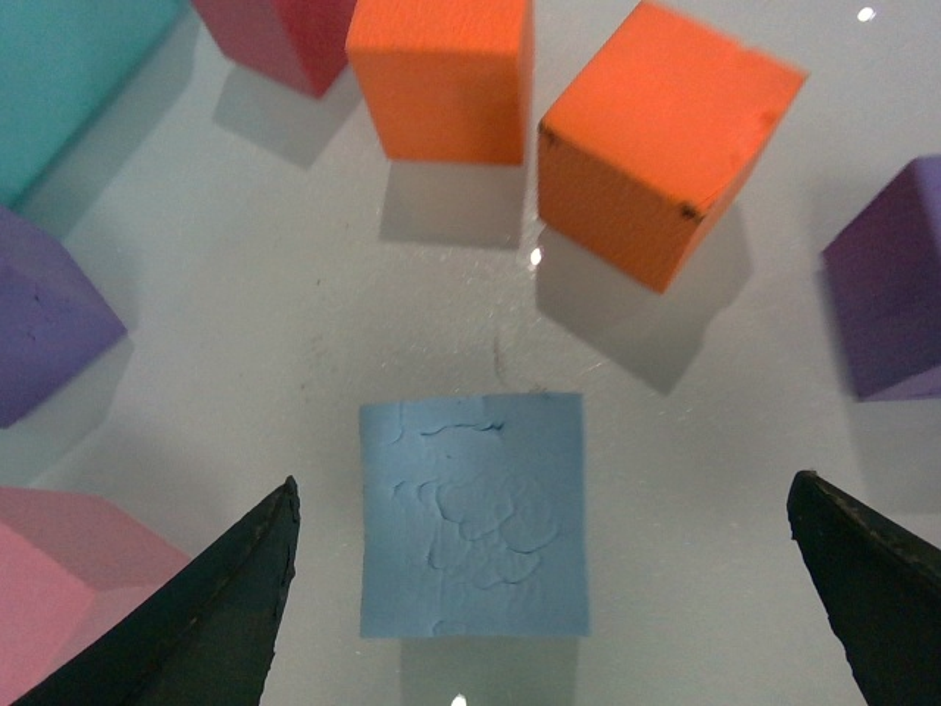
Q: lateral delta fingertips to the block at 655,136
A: 49 mm right.
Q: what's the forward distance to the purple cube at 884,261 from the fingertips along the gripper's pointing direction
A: 103 mm.
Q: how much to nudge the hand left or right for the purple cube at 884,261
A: 125 mm right.
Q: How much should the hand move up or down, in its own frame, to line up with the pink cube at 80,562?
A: 61 mm down.
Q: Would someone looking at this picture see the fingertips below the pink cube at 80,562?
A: No.
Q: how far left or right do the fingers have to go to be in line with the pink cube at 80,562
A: 118 mm left.
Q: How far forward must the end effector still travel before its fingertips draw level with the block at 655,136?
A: 117 mm.
